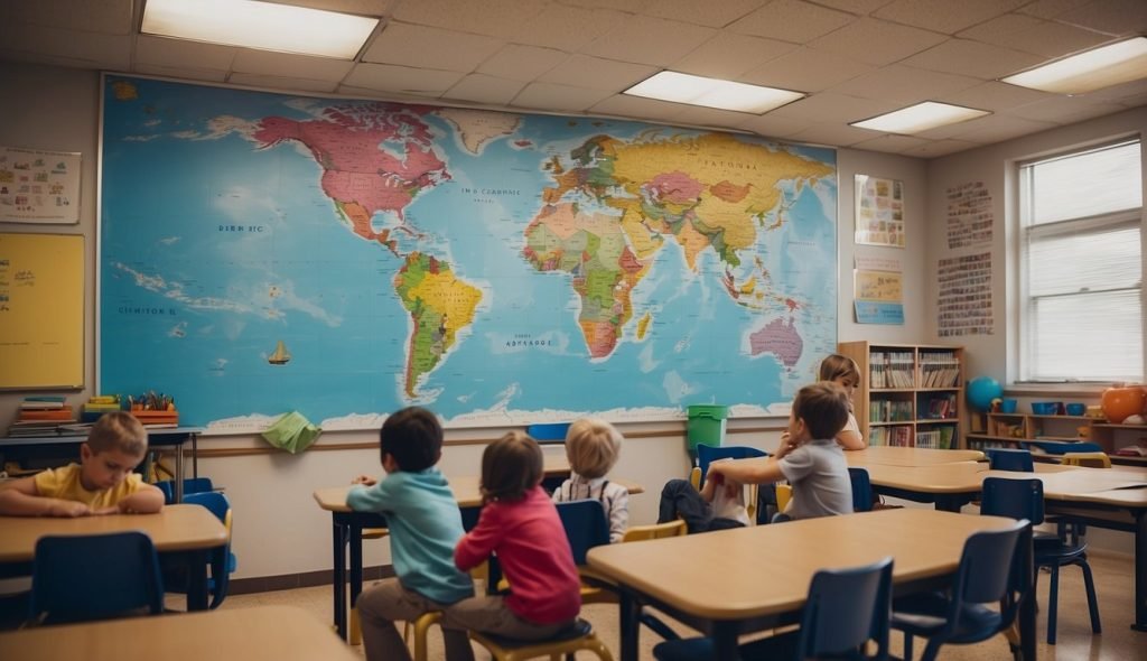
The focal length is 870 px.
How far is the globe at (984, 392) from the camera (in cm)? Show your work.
Edge pixels: (966, 394), (1003, 394)
Physical size ≈ 29.4 cm
Apparent size = 1003 − 966 = 37 px
Depth = focal length × physical size / apparent size = 870 × 29.4 / 37 = 691.3 cm
